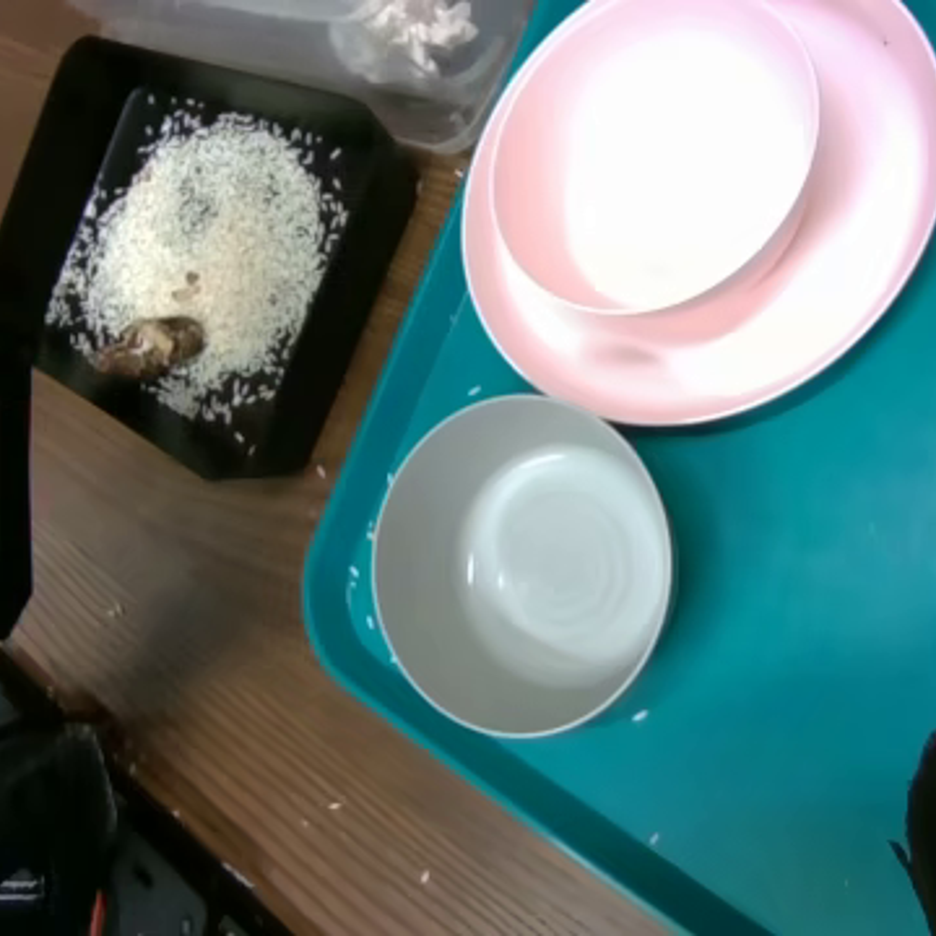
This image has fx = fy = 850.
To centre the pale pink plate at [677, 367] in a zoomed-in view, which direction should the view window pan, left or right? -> right
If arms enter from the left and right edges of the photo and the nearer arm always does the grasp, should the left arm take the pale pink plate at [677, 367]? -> no
